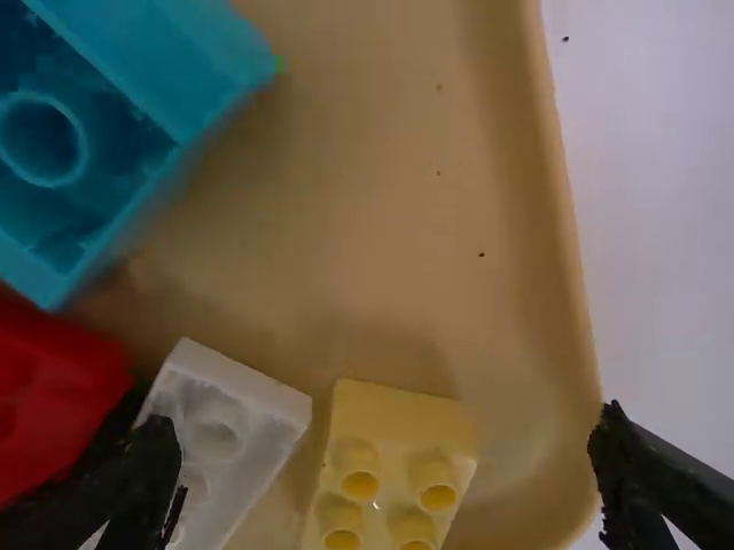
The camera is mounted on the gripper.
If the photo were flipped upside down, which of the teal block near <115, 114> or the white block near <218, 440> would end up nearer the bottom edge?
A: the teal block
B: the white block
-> A
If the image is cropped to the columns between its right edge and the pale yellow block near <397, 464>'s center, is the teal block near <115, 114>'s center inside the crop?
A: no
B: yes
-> A
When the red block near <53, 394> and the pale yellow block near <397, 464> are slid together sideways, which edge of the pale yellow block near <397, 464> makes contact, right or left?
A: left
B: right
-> A
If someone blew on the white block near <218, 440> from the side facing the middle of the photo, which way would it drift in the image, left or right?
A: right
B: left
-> B
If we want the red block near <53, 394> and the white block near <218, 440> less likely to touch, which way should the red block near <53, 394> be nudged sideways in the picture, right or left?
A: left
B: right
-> A
